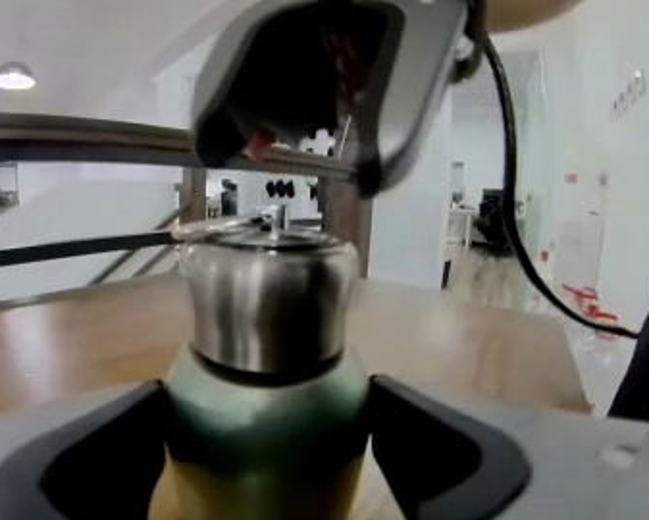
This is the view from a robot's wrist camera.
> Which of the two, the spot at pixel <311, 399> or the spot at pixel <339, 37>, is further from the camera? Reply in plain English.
My answer is the spot at pixel <339, 37>.
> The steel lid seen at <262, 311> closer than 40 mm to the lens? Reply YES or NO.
NO
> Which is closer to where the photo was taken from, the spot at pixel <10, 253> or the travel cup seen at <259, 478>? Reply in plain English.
The closer one is the travel cup seen at <259, 478>.
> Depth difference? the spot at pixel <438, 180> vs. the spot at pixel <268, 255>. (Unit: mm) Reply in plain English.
Around 2781 mm, I think.
